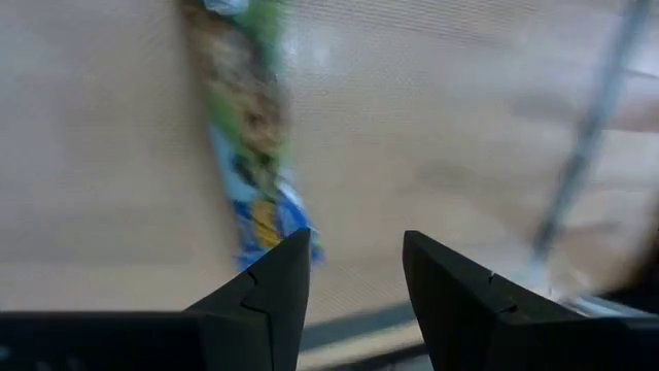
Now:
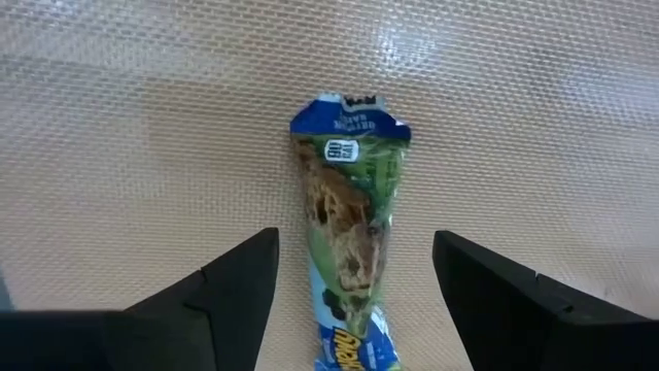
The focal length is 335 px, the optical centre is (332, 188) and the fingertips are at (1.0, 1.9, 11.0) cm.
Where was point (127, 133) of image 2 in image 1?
out of view
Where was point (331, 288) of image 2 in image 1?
[235, 150]
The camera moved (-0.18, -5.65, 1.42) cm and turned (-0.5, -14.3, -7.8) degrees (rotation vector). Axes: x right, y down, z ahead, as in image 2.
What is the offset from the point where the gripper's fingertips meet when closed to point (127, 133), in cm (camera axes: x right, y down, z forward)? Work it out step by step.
In image 1: out of view, so can't triangulate
Depth by eye ~ 12.4 cm
Right of the camera = (x - centre x) * depth / focal length = (127 - 332) * 12.4 / 335 = -7.6 cm
Down from the camera = (y - centre y) * depth / focal length = (133 - 188) * 12.4 / 335 = -2.0 cm
Offset = (right, down, depth) - fingertips = (-7.6, -2.0, 12.4) - (1.0, 1.9, 11.0) = (-8.6, -3.9, 1.4) cm
Between the fingers? no
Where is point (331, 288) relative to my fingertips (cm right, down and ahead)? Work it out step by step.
In image 1: (235, 150)
Lens distortion: small
With the camera's turn undone = (235, 150) rotated by (0.5, 14.3, 7.8) degrees = (327, 142)
Shift in y = 142 - 288 = -146 px
Pixels from centre = 142 - 188 = -46 px
Depth = (focal length * move down - pixels from centre * move ahead) / shift = (335 * (-5.65) - (-46) * 1.42) / (-146) = (-1892.75 - (-65.32)) / (-146) = -1827.43 / (-146) = 12.5 cm
Right of the camera = (x - centre x) * depth / focal length = (331 - 332) * 12.5 / 335 = 0.0 cm
Down from the camera = (y - centre y) * depth / focal length = (288 - 188) * 12.5 / 335 = 3.7 cm
Offset = (right, down, depth) - fingertips = (0.0, 3.7, 12.5) - (1.0, 1.9, 11.0) = (-1.0, 1.8, 1.5) cm
Between the fingers? no
